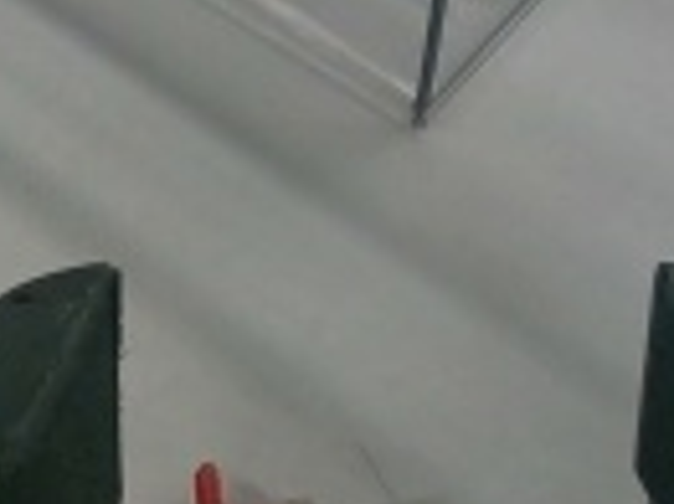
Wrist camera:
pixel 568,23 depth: 19.0 cm
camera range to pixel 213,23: 19.0 cm
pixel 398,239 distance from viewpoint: 16.9 cm
